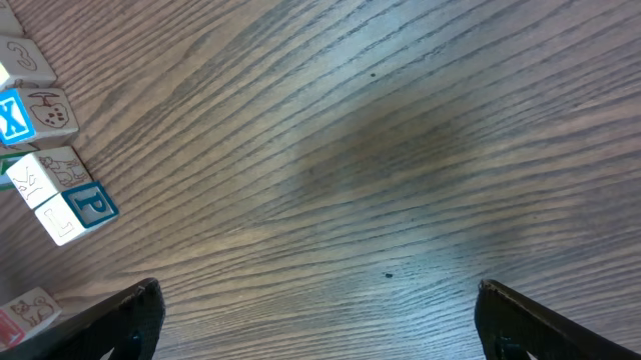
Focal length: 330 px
Question: How wide does the blue block at (x=87, y=199) measure? Roughly is fine.
Answer: 25mm

Question: What is the depth value of the blue block at (x=87, y=199)? Roughly is fine.
Answer: 223mm

